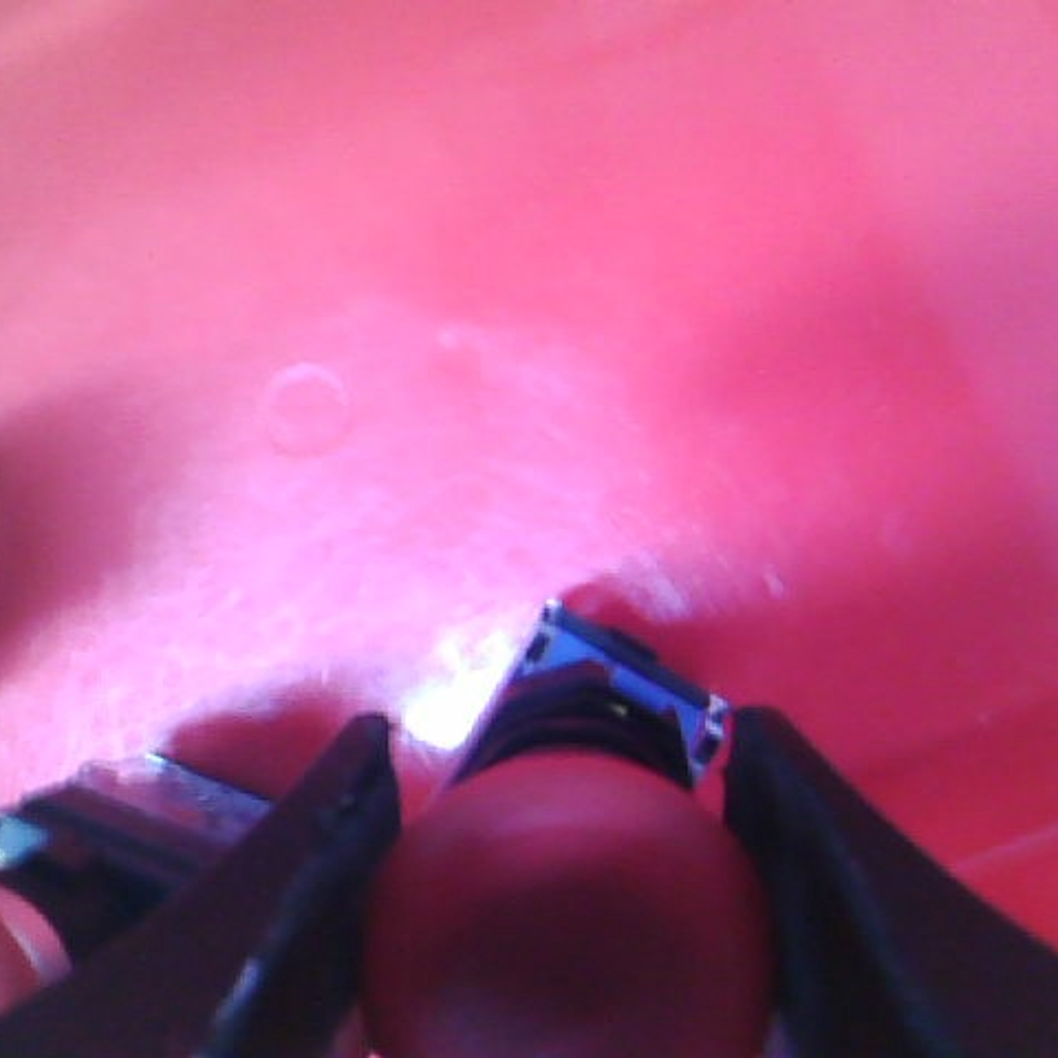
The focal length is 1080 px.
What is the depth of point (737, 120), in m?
0.182
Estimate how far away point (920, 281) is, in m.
0.176
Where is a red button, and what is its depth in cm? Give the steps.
Pixel: (571, 915)
Endpoints: (373, 904), (763, 904)
Apparent span = 763 − 373 = 390 px
True span ≈ 3.3 cm
Distance from the camera = focal length × true span / apparent span = 1080 × 3.3 / 390 = 9.1 cm
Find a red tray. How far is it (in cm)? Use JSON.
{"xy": [589, 331], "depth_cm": 18.1}
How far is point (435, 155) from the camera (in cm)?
18.7
